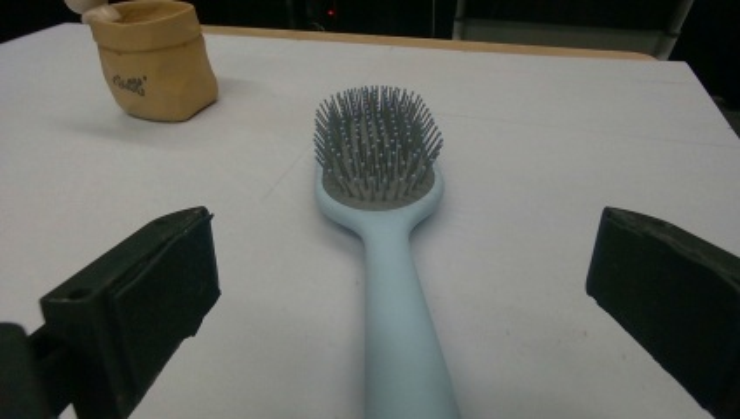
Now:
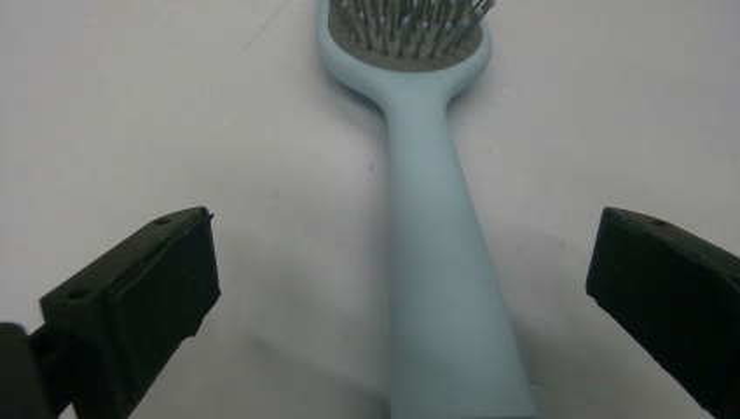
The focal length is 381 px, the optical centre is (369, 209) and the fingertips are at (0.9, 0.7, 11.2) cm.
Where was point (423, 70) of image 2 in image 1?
[390, 208]
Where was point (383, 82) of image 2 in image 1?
[360, 219]
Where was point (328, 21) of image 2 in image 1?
[322, 178]
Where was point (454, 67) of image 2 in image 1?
[413, 204]
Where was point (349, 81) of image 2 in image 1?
[337, 219]
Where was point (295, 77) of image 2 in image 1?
[300, 218]
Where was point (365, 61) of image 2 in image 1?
[348, 205]
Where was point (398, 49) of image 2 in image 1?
[371, 195]
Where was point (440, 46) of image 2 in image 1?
[401, 190]
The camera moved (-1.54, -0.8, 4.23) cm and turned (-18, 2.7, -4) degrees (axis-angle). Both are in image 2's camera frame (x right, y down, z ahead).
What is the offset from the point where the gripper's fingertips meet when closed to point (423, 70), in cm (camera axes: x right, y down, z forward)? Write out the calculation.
Match in image 1: (390, 208)
Lens distortion: small
Corrected for the turn = (390, 208) rotated by (18, -2.7, 4) degrees = (377, 85)
Parallax in x = 377 − 423 = -46 px
Pixels from centre = 377 − 369 = 8 px
Depth = (focal length × move right − pixels from centre × move ahead) ÷ parallax = (381 × (-1.54) − 8 × 4.23) ÷ (-46) = (-586.74 − 33.84) ÷ (-46) = -620.58 ÷ (-46) = 13.5 cm
Right of the camera = (x − centre x) × depth ÷ focal length = (423 − 369) × 13.5 ÷ 381 = 1.9 cm
Down from the camera = (y − centre y) × depth ÷ focal length = (70 − 209) × 13.5 ÷ 381 = -4.9 cm
Offset = (right, down, depth) − fingertips = (1.9, -4.9, 13.5) − (0.9, 0.7, 11.2) = (1.0, -5.6, 2.3) cm
If I closed now, would that point be between the fingertips? no
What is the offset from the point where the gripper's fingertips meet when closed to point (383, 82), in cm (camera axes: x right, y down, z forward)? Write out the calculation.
Match in image 1: (360, 219)
Lens distortion: small
Corrected for the turn = (360, 219) rotated by (18, -2.7, 4) degrees = (345, 95)
Parallax in x = 345 − 383 = -38 px
Pixels from centre = 345 − 369 = -24 px
Depth = (focal length × move right − pixels from centre × move ahead) ÷ parallax = (381 × (-1.54) − (-24) × 4.23) ÷ (-38) = (-586.74 − (-101.52)) ÷ (-38) = -485.22 ÷ (-38) = 12.8 cm
Right of the camera = (x − centre x) × depth ÷ focal length = (383 − 369) × 12.8 ÷ 381 = 0.5 cm
Down from the camera = (y − centre y) × depth ÷ focal length = (82 − 209) × 12.8 ÷ 381 = -4.3 cm
Offset = (right, down, depth) − fingertips = (0.5, -4.3, 12.8) − (0.9, 0.7, 11.2) = (-0.4, -5.0, 1.6) cm
If I closed now, would that point be between the fingertips? no
